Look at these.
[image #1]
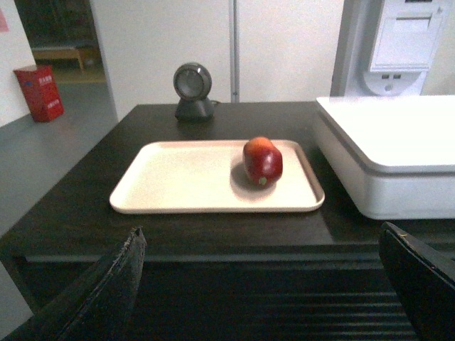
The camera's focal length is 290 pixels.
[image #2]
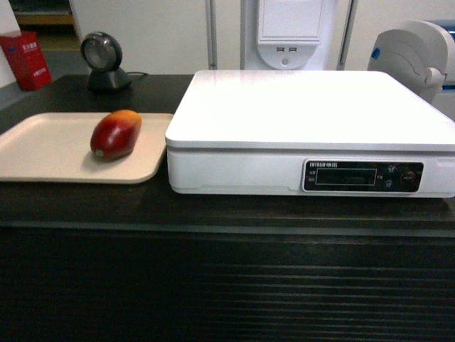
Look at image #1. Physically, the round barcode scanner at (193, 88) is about 5.3 in in length.
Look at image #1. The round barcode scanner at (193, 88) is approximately 3.2 in in width.
